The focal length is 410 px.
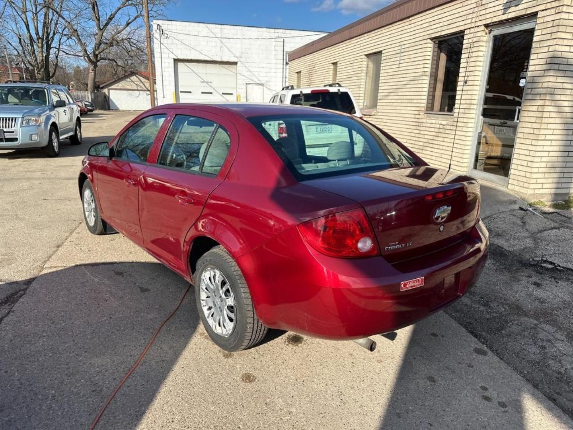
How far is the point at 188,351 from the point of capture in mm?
2869

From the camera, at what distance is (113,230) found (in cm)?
507

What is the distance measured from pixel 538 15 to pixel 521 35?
0.52 meters

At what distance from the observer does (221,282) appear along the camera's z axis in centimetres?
277

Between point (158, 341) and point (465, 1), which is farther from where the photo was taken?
point (465, 1)

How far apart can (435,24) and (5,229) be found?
8.55 m

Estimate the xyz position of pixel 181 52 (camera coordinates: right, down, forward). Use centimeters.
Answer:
(-594, -917, 2312)

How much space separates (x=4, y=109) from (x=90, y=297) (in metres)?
8.61

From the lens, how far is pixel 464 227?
2758 millimetres

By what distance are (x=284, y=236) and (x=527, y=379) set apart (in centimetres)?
190

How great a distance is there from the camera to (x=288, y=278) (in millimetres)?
2281

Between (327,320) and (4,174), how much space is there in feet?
29.6

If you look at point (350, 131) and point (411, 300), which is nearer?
point (411, 300)

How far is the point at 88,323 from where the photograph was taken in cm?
314

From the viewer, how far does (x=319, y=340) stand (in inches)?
122

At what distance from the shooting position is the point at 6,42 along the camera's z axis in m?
40.5

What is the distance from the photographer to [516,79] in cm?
650

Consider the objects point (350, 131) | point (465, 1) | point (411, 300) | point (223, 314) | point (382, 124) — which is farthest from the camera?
point (382, 124)

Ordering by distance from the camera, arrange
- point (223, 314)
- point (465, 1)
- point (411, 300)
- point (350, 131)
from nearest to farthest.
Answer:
1. point (411, 300)
2. point (223, 314)
3. point (350, 131)
4. point (465, 1)

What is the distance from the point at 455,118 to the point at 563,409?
20.8ft

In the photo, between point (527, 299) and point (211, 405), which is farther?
point (527, 299)

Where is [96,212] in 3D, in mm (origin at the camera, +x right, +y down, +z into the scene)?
(-2238, -30, 4816)

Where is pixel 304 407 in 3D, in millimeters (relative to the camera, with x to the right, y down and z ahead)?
(103, 1123, 2393)
